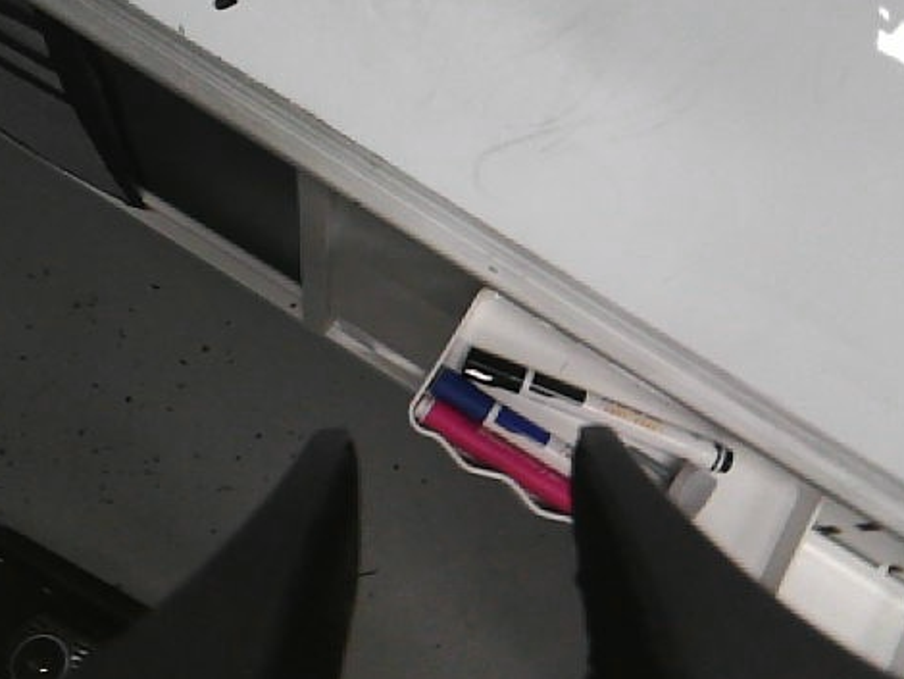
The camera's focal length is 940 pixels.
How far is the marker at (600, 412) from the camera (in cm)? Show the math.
True span ≈ 14.4 cm
Endpoints: (467, 361), (732, 463)
Apparent span = √((732 - 467)² + (463 - 361)²) = 284 px
Distance from the camera = focal length · true span / apparent span = 940 · 14.4 / 284 = 47.7 cm
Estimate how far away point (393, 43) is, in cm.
31.8
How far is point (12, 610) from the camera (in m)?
0.901
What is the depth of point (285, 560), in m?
0.082
